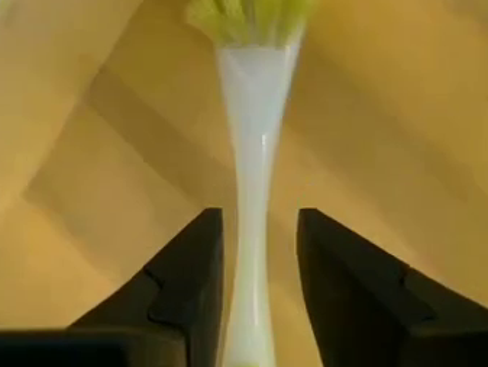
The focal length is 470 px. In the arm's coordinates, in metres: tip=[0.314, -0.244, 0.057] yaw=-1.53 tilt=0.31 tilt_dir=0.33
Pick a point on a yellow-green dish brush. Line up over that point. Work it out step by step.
Yellow-green dish brush: at (255, 102)
Going straight down, the gripper lands at: (265, 187)
Error right in the picture ≈ -0.003 m
Error up in the picture ≈ 0.030 m
Picture right, in the arm's axes = (cos(yaw), sin(yaw)) = (cos(-1.53), sin(-1.53)) = (0.041, -0.999)
Picture up, in the arm's axes = (-sin(yaw), cos(yaw)) = (0.999, 0.041)
Move = error right × picture right + error up × picture up = -0.003 × (0.041, -0.999) + 0.030 × (0.999, 0.041) = (0.030, 0.004) m
New position = tip + move = (0.314, -0.244) + (0.030, 0.004) = (0.344, -0.240) m
Length of the move = √(0.030² + 0.004²) = 0.030 m
Lined up before the move (within 0.02 m)? 0.030 ≥ 0.02, so no
